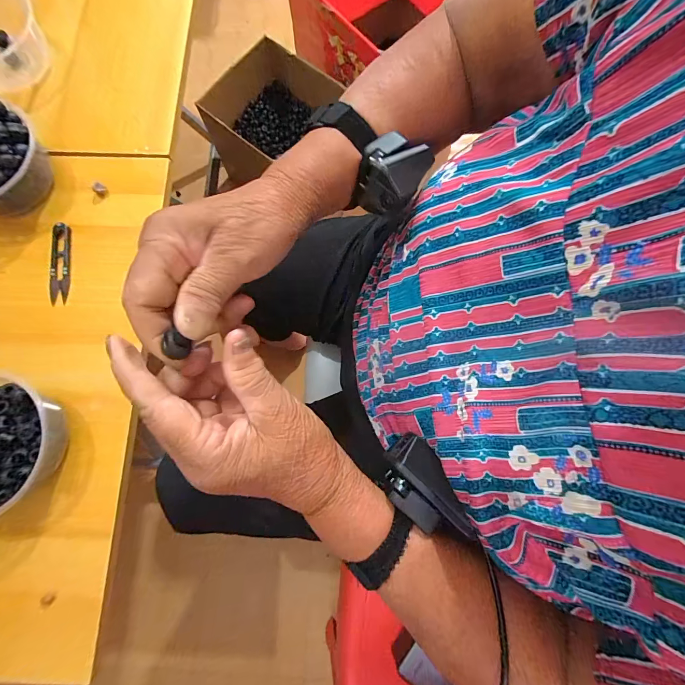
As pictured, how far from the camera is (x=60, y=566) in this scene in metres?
0.352

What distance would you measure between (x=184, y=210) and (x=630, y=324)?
8.51 inches

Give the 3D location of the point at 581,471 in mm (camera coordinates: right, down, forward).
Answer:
(104, 56, 146)

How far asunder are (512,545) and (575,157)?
0.193m

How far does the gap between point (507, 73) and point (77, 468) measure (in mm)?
558

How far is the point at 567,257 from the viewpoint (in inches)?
6.07

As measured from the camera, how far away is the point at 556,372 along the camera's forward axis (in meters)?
0.157

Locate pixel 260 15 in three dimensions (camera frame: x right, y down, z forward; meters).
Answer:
(-0.290, -1.154, 1.183)

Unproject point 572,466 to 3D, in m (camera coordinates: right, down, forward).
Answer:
(0.104, 0.056, 0.151)

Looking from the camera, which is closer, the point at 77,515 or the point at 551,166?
the point at 551,166

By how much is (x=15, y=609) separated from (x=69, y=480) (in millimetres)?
122

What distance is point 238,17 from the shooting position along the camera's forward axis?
1169 millimetres

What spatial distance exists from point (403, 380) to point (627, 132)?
17.6 centimetres

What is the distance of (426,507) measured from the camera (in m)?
0.213

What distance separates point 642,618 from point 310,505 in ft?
0.510

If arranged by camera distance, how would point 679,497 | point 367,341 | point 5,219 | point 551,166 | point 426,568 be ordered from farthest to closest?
point 5,219 → point 367,341 → point 426,568 → point 551,166 → point 679,497

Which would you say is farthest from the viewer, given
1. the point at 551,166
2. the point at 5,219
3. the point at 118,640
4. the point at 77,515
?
the point at 118,640

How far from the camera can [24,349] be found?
15.28 inches

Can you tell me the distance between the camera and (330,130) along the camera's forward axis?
231 millimetres

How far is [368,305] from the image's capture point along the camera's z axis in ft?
1.056

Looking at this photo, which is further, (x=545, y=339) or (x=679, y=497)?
(x=545, y=339)

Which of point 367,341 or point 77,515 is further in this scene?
point 77,515

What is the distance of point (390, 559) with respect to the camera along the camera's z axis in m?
0.206
